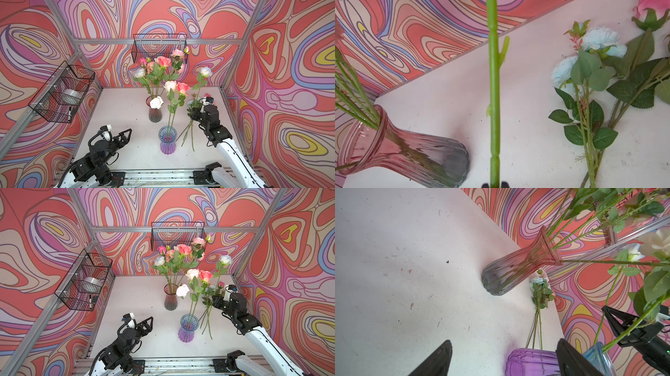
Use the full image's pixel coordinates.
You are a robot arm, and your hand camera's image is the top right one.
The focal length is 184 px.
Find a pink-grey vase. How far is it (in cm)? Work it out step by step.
Location: (410, 154)
Opposite edges: (347, 137), (469, 159)
Size in the image = √((469 − 347)² + (159 − 137)²) = 124 px
Real size ≈ 22.1 cm
Depth = focal length × real size / size in the image = 184 × 22.1 / 124 = 32.8 cm
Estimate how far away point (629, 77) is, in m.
0.31
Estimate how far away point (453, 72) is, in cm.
61.0
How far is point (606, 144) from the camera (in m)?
0.27
